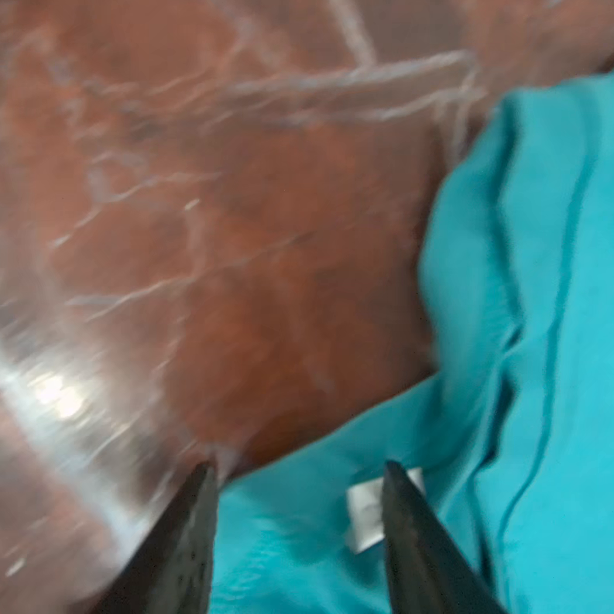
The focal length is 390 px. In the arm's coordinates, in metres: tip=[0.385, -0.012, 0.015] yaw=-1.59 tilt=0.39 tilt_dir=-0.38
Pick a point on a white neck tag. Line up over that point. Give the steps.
White neck tag: at (362, 511)
Spot straight below the gripper: (290, 475)
Gap right in the image ≈ 0.018 m
Gap up in the image ≈ -0.009 m
Image right, in the arm's axes = (cos(yaw), sin(yaw)) = (cos(-1.59), sin(-1.59)) = (-0.019, -1.000)
Image up, in the arm's axes = (-sin(yaw), cos(yaw)) = (1.000, -0.019)
Move = gap right × image right + gap up × image up = 0.018 × (-0.019, -1.000) + (-0.009) × (1.000, -0.019) = (-0.009, -0.018) m
Goal = tip + move = (0.385, -0.012) + (-0.009, -0.018) = (0.376, -0.030) m
Distance to move = √((-0.009)² + (-0.018)²) = 0.02012 m
Lined up to begin with (within 0.02 m)? 0.02012 ≥ 0.02, so no
